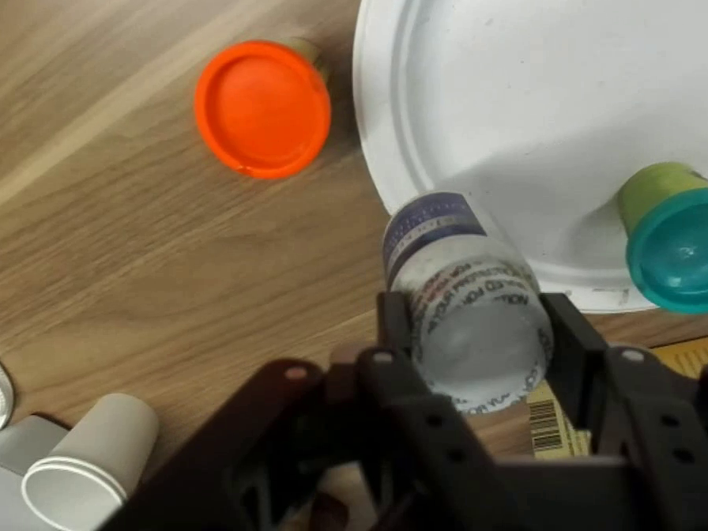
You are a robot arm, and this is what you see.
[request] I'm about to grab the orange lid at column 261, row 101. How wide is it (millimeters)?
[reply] Approximately 51 mm.
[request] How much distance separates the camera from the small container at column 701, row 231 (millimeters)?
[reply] Approximately 216 mm.
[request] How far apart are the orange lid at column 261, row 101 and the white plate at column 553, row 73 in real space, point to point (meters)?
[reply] Approximately 0.123 m.
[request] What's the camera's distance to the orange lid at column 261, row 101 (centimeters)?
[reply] Approximately 21.5 cm.
